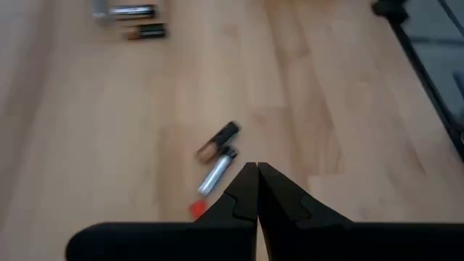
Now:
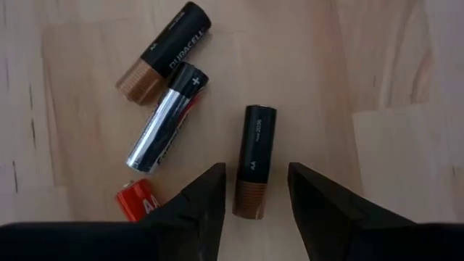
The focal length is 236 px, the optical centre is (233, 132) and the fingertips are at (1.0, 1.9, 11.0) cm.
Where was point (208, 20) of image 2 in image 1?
[238, 129]
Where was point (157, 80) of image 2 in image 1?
[214, 153]
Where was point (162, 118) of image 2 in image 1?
[220, 169]
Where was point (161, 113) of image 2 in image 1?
[220, 166]
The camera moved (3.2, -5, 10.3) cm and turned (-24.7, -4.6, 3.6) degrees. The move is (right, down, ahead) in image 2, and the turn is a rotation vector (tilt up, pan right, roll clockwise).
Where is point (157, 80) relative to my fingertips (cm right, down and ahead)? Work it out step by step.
In image 1: (214, 153)
Lens distortion: small
Without the rotation = (214, 153) rotated by (24.7, 4.6, -3.6) degrees = (231, 49)
Parallax in x = 231 − 157 = 74 px
Pixels from centre = 231 − 233 = -2 px
Depth = (focal length × move right − pixels from centre × move ahead) / parallax = (236 × 3.2 − (-2) × 10.3) / 74 = (755.2 − (-20.6)) / 74 = 775.8 / 74 = 10.5 cm
Right of the camera = (x − centre x) × depth / focal length = (157 − 233) × 10.5 / 236 = -3.4 cm
Down from the camera = (y − centre y) × depth / focal length = (80 − 132) × 10.5 / 236 = -2.3 cm
Offset = (right, down, depth) − fingertips = (-3.4, -2.3, 10.5) − (1.0, 1.9, 11.0) = (-4.4, -4.2, -0.5) cm
Would the fingertips close on that exact spot? no
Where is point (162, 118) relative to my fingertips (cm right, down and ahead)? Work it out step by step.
In image 1: (220, 169)
Lens distortion: small
Without the rotation = (220, 169) rotated by (24.7, 4.6, -3.6) degrees = (238, 65)
Parallax in x = 238 − 162 = 76 px
Pixels from centre = 238 − 233 = 5 px
Depth = (focal length × move right − pixels from centre × move ahead) / parallax = (236 × 3.2 − 5 × 10.3) / 76 = (755.2 − 51.5) / 76 = 703.7 / 76 = 9.3 cm
Right of the camera = (x − centre x) × depth / focal length = (162 − 233) × 9.3 / 236 = -2.8 cm
Down from the camera = (y − centre y) × depth / focal length = (118 − 132) × 9.3 / 236 = -0.6 cm
Offset = (right, down, depth) − fingertips = (-2.8, -0.6, 9.3) − (1.0, 1.9, 11.0) = (-3.8, -2.5, -1.7) cm
Would the fingertips close on that exact spot? no
